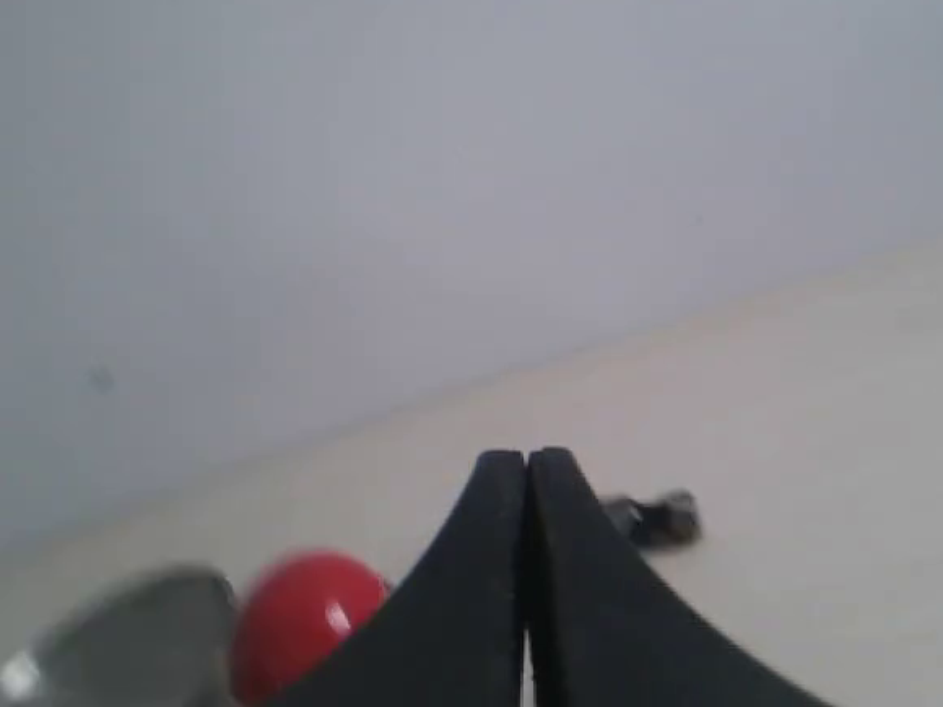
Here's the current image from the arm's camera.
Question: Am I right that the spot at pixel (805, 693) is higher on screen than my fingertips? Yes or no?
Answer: no

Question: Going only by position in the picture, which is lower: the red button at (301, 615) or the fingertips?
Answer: the red button at (301, 615)

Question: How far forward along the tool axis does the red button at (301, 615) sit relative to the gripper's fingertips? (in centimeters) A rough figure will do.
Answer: 24

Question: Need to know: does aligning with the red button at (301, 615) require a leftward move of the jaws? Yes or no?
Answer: yes

